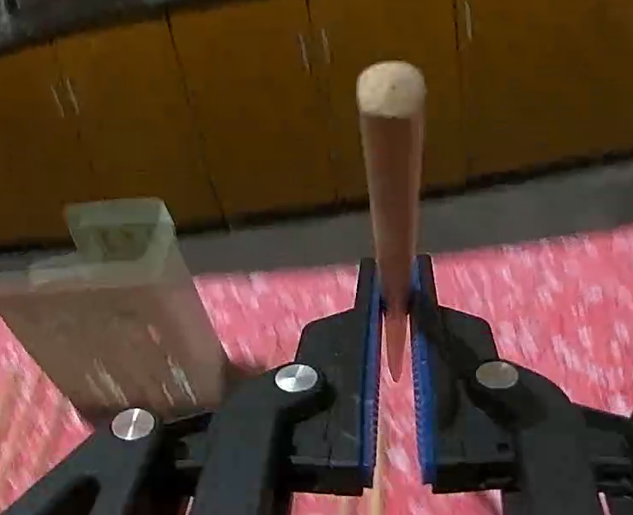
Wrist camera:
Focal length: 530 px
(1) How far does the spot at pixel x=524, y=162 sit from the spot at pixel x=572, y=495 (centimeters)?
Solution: ~158.1 centimeters
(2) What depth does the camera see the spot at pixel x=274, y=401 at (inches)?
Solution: ~3.2 inches
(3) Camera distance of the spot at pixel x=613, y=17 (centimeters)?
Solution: ~118.5 centimeters
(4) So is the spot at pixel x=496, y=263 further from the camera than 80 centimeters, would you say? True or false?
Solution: false
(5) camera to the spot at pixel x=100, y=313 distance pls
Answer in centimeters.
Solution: ~29.0 centimeters
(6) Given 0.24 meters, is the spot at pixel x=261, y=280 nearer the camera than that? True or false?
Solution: false
